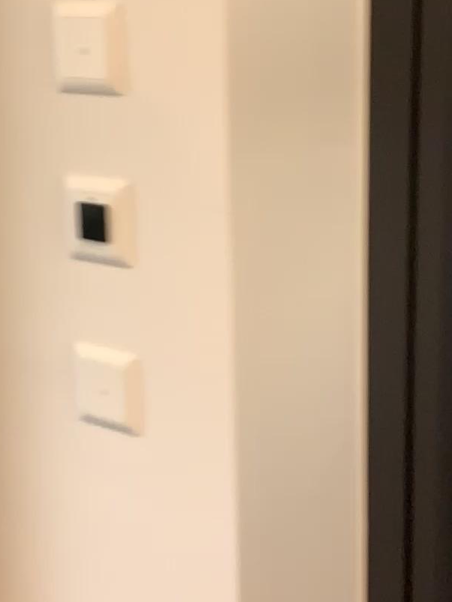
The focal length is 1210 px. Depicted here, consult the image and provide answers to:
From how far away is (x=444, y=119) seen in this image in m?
1.28

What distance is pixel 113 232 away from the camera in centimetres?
123

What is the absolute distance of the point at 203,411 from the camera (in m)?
1.22

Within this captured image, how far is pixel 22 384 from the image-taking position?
1.42 m

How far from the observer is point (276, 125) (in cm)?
120

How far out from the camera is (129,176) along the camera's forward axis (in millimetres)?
1203

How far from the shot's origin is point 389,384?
137 centimetres

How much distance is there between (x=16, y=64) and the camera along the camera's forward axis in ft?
4.30

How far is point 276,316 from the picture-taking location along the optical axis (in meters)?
1.24
